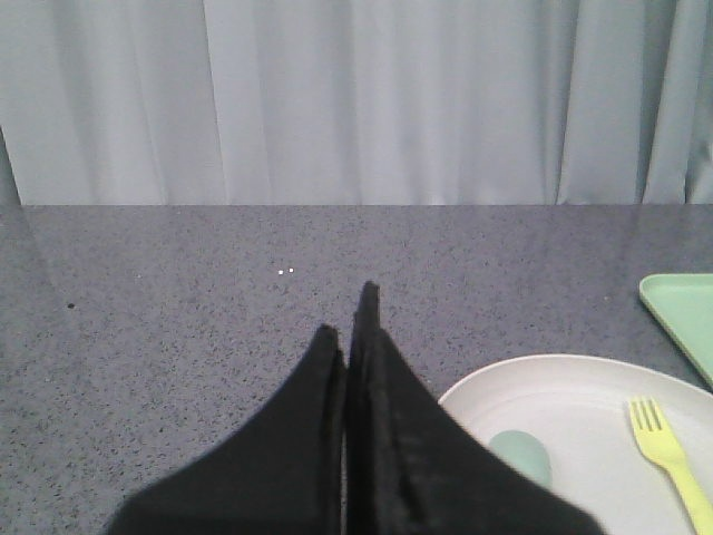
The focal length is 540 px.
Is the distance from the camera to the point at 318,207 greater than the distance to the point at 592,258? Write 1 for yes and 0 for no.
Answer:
1
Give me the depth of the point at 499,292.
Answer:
~53.6cm
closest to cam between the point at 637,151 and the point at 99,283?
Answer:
the point at 99,283
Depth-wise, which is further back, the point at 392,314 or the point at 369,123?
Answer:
the point at 369,123
